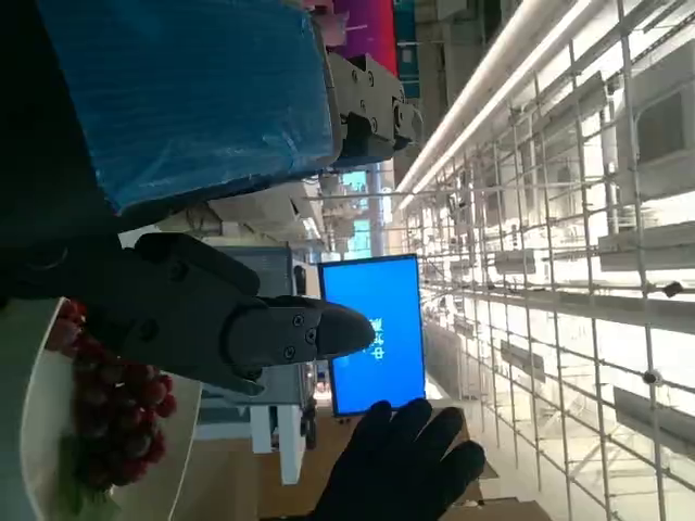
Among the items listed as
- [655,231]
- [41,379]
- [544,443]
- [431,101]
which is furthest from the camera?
[431,101]

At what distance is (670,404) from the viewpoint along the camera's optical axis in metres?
2.969

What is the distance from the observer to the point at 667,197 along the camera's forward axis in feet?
9.185

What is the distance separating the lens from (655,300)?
2.900 meters

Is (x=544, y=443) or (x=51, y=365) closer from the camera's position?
(x=51, y=365)

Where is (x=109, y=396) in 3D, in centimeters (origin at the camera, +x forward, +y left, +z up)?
(32.4, 18.2, -10.3)

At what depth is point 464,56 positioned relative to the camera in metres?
5.406

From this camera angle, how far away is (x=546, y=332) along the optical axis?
434.8cm

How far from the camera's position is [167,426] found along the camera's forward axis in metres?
0.410

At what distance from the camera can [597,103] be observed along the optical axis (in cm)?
337.2

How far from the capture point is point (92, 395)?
1.048ft

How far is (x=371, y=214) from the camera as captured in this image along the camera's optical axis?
5.709m

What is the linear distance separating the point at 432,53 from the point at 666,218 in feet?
13.218

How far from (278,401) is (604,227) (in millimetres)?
3235

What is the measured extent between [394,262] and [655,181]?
2.354m

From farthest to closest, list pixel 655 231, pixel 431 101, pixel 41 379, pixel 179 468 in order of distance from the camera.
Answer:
pixel 431 101
pixel 655 231
pixel 179 468
pixel 41 379

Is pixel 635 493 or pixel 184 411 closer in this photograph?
pixel 184 411

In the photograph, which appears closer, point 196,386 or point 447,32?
point 196,386

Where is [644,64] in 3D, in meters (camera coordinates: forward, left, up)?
(2.952, -2.090, 1.392)

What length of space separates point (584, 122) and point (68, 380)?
13.502 ft

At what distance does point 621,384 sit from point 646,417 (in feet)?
0.987

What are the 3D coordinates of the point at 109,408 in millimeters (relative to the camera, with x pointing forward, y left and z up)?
(322, 181, -111)

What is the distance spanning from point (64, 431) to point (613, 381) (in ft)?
13.417
